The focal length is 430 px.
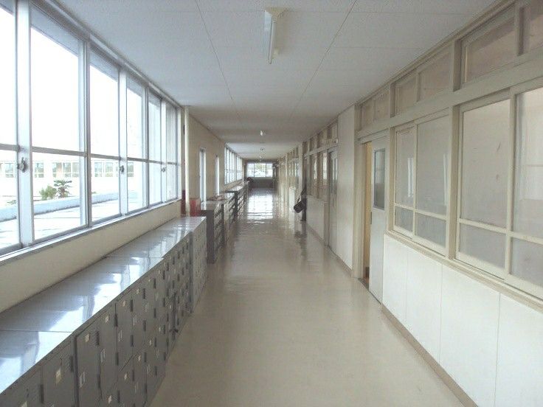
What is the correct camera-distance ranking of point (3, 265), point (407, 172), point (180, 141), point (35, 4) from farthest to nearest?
point (180, 141), point (407, 172), point (35, 4), point (3, 265)

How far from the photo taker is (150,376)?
2943 millimetres

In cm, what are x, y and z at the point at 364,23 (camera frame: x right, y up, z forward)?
(66, 128, 308)

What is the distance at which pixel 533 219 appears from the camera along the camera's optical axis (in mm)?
2348

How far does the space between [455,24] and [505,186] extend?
124 cm

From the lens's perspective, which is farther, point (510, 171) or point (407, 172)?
point (407, 172)

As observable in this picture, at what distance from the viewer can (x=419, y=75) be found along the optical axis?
406cm

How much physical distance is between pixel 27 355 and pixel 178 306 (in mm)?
2462

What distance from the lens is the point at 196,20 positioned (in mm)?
3049

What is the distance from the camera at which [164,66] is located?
437 cm

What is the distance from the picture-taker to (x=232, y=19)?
3.03m

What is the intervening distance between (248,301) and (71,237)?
8.96ft

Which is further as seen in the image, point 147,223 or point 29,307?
point 147,223

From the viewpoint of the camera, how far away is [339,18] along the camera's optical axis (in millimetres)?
2975

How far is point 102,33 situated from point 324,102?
3781 mm

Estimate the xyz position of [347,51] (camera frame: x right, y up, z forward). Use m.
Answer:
(0.66, 1.33, 3.78)

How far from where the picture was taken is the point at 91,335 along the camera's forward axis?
204cm

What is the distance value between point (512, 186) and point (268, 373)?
2203mm

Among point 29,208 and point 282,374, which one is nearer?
point 29,208

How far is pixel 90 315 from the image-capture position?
2.06 m

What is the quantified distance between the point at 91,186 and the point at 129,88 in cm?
161

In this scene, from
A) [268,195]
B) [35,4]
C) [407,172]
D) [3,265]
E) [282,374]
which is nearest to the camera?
[3,265]

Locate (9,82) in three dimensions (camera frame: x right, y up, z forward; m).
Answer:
(-1.45, 0.67, 2.39)
